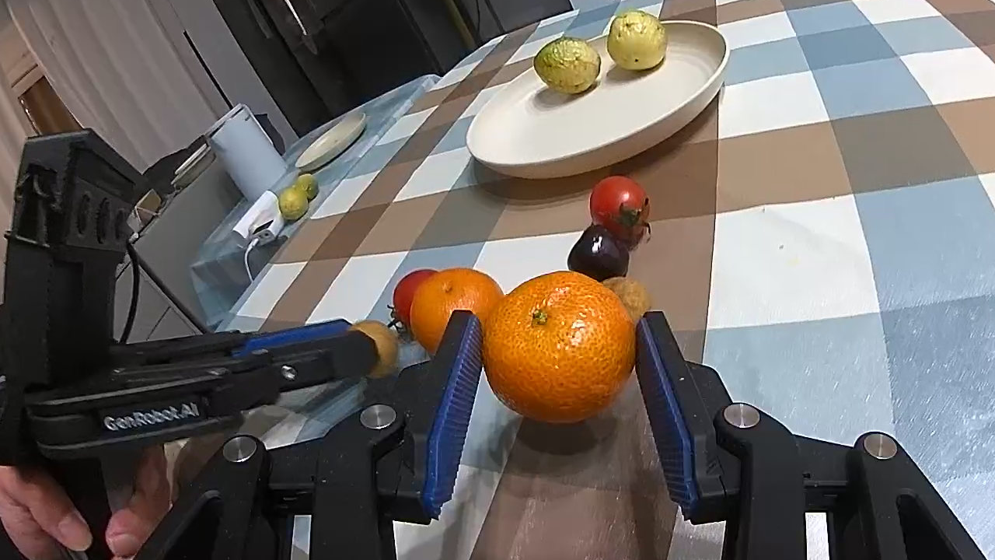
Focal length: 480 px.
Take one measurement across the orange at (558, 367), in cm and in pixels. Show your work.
Physical size: about 4.0 cm
Endpoints: (558, 272), (558, 422)
Apparent size = 422 - 272 = 150 px
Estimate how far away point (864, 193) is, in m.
0.18
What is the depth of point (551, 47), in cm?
35.9
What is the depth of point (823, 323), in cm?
14.6
